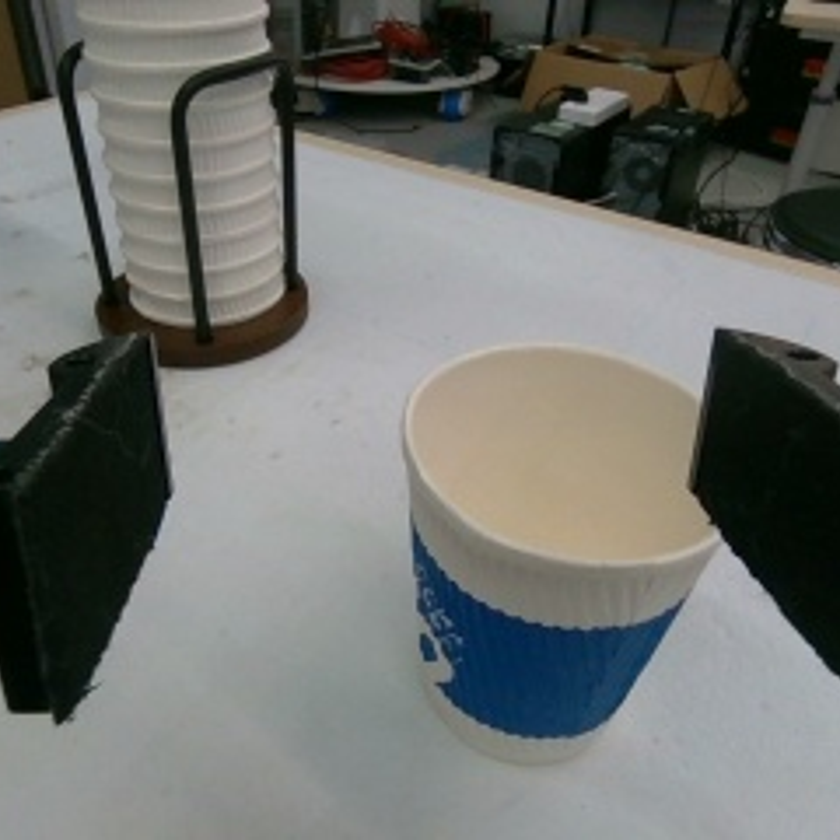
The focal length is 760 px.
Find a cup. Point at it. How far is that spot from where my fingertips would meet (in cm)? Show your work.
Where the fingertips would meet: at (431, 463), depth ≈ 11.2 cm
Cup: at (537, 428), depth ≈ 20.4 cm
Forward = object depth − fingertip depth = 20.4 − 11.2 = 9.2 cm
Right of the fingertips ≈ 3.6 cm
Down from the fingertips ≈ -0.4 cm
Total distance = √(forward² + right² + down²) = √(9.2² + 3.6² + (-0.4)²) = 9.9 cm
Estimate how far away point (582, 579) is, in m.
0.143
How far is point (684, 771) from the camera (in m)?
0.203
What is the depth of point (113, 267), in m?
0.437
